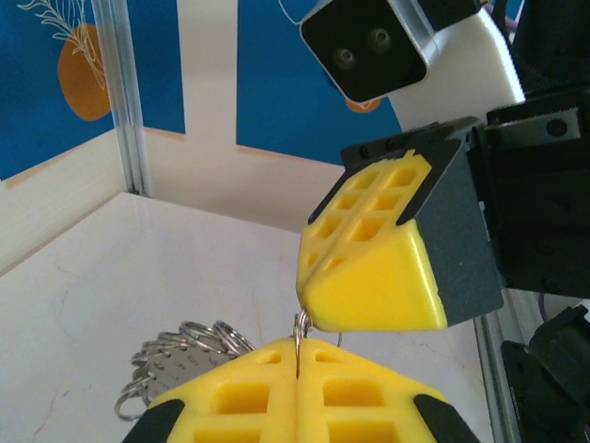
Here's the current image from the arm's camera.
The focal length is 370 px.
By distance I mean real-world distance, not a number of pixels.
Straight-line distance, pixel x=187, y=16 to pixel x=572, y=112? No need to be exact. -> 0.66 metres
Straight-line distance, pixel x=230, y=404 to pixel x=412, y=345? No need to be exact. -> 0.50 metres
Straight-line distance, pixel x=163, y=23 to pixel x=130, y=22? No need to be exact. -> 0.07 metres
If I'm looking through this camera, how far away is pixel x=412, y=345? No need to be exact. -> 0.52 metres
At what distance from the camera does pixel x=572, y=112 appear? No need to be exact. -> 0.11 metres
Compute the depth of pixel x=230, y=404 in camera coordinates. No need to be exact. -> 0.07 metres
